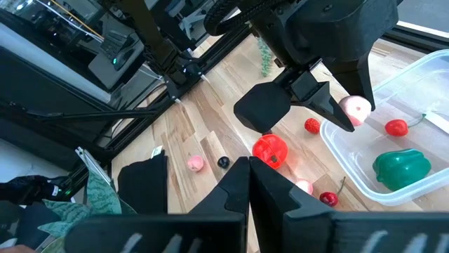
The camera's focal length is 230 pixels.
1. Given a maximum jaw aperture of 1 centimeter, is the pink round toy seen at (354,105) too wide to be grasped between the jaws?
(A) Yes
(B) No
(A) Yes
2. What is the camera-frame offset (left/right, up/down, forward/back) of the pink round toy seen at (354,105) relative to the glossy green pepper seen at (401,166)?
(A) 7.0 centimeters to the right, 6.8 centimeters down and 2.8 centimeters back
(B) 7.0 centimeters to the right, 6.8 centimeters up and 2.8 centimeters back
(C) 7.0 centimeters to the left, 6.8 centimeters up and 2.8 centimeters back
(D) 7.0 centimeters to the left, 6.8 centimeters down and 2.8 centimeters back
(C) 7.0 centimeters to the left, 6.8 centimeters up and 2.8 centimeters back
